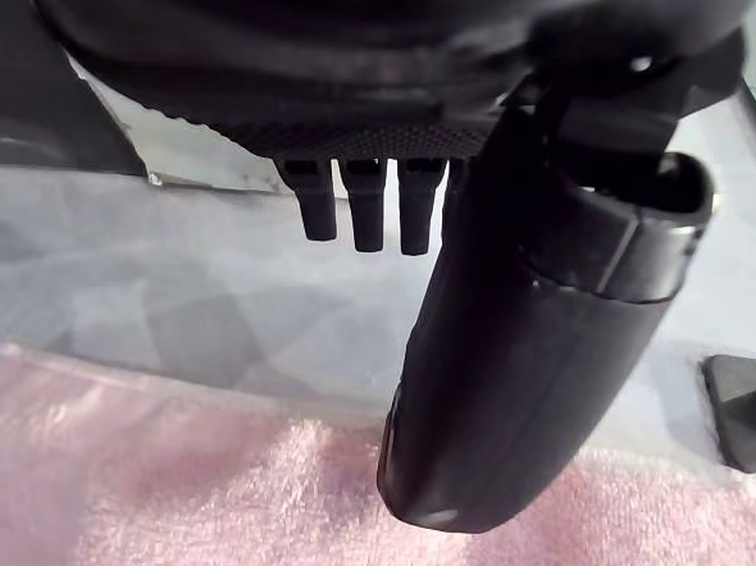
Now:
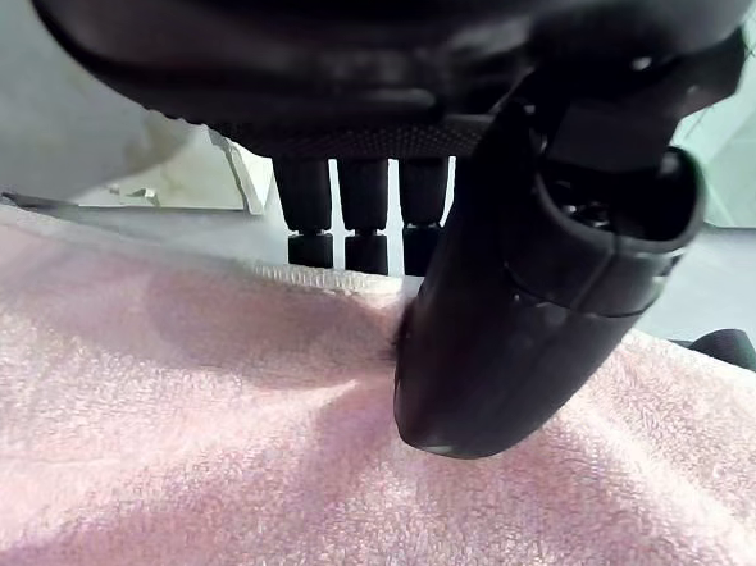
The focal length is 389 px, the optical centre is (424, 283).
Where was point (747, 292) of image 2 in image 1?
out of view
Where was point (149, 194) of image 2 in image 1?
[273, 181]
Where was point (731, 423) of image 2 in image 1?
out of view
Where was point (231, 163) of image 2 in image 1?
hidden
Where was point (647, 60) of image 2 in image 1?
on the gripper
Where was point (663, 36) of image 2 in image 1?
on the gripper
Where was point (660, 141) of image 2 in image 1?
on the gripper
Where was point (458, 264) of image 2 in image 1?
on the gripper
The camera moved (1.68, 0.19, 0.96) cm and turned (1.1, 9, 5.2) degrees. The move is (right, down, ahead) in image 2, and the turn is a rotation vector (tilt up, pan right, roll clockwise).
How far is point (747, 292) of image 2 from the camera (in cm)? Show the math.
Match in image 1: out of view, so can't triangulate
Depth by eye ≈ 25.6 cm
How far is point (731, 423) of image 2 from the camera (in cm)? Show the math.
Match in image 1: out of view, so can't triangulate
Depth by eye ≈ 10.1 cm
